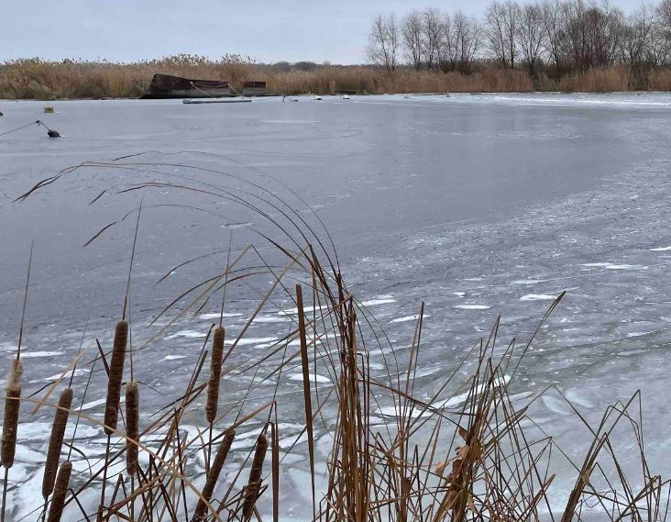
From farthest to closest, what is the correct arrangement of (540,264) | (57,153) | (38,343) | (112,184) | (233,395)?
(57,153), (112,184), (540,264), (38,343), (233,395)

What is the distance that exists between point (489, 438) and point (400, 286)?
4.75ft

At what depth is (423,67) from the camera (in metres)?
44.9

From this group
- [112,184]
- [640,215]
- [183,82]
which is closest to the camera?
[640,215]

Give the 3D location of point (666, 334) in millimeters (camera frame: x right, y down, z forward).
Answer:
(1096, 242, 2598)

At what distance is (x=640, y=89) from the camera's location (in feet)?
77.2

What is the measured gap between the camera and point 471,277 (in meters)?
3.40

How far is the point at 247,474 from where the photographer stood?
1.77 metres

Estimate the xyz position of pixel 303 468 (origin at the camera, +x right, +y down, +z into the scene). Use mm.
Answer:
(-72, 475, 1801)

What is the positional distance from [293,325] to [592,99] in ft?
58.7

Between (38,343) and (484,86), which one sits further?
(484,86)

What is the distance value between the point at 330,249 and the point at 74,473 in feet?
7.41

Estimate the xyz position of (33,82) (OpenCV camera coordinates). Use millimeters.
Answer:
(-9624, -5695, 25031)

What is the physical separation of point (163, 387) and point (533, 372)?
108 centimetres

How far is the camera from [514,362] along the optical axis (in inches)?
95.3

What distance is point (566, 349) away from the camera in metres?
2.50

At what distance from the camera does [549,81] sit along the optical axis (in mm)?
27391

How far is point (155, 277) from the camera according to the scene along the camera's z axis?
11.3 feet

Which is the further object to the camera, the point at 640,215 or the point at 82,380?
the point at 640,215

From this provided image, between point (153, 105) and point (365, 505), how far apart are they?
1903 cm

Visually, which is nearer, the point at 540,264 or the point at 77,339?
the point at 77,339

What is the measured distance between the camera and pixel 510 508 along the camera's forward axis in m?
1.15

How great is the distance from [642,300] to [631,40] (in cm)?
3995
